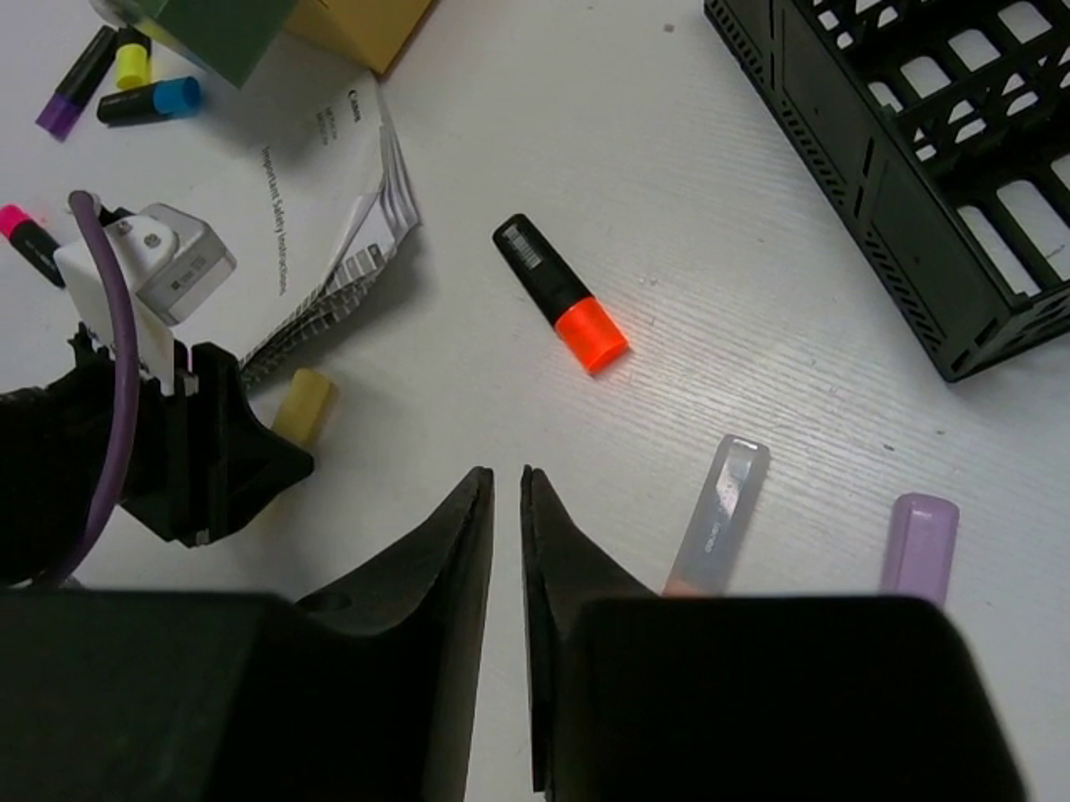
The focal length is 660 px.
Toward which side of the frame must the blue-tipped highlighter at pixel (169, 99) be moved to get to the orange highlighter at pixel (555, 288)? Say left or right. Return JSON.
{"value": "right"}

On the screen, to get to the orange highlighter at pixel (555, 288), which vertical direction does the blue-tipped highlighter at pixel (169, 99) need to take? Return JSON.
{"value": "down"}

Does the orange highlighter at pixel (555, 288) measure under 2 inches across? Return JSON.
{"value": true}

